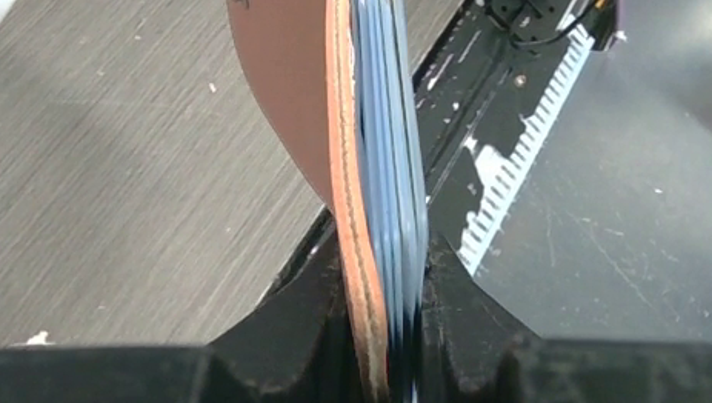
Q: Tell me the distance from the camera to point (357,65). Don't use digits.
A: one hundred four millimetres
Q: In terms of distance from the camera, by what margin does point (563,59) exceed point (249,253)? Don't use digits.
A: one hundred forty-five millimetres
Q: Point (529,66) is how far from the camera? Don't use digits.
A: five hundred eighty-nine millimetres
Q: Looking at this photo, would you say point (163,323) is nearer to the camera than point (503,329)?
A: nope
Q: Please tell me the depth of point (400,248) as seen from the camera. Don't use digits.
A: one hundred seven millimetres
Q: Judging from the image, how far is point (163,323) from point (357,65)? Don't use digits.
A: three hundred sixty-seven millimetres
Q: Distance from point (563,59) to point (529,66)? Don't use digits.
A: forty-five millimetres
Q: Tell me how far it is between point (503,329) and point (400,248). Don't use digits.
A: twenty-four millimetres
